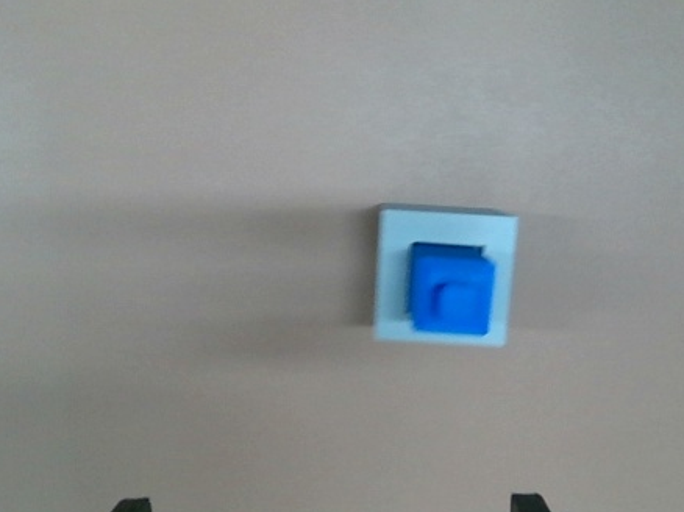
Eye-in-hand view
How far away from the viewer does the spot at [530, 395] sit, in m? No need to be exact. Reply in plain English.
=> The spot at [530, 395] sits about 0.50 m away.
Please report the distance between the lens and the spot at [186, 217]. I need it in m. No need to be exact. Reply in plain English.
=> The camera is 0.49 m from the spot at [186, 217].
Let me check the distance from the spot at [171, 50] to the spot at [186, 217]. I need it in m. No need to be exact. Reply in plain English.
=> They're about 0.13 m apart.
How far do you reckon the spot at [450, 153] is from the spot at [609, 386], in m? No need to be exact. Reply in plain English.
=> About 0.24 m, straight-line.
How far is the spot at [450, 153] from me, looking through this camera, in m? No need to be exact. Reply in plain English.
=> Estimated at 0.47 m.
